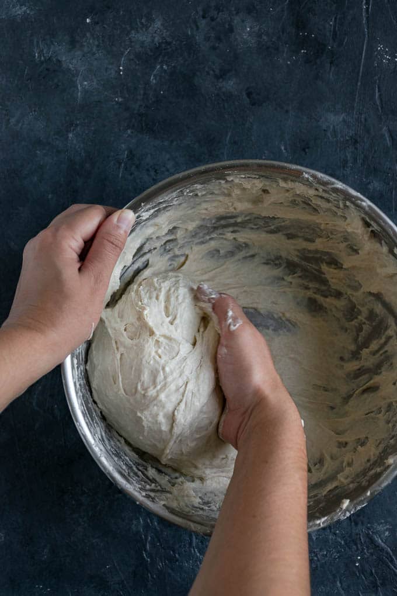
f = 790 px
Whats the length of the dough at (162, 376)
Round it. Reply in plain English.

Around 18 centimeters, longest side.

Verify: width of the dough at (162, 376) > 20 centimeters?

No.

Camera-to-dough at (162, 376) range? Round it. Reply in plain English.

Somewhere near 73 centimeters.

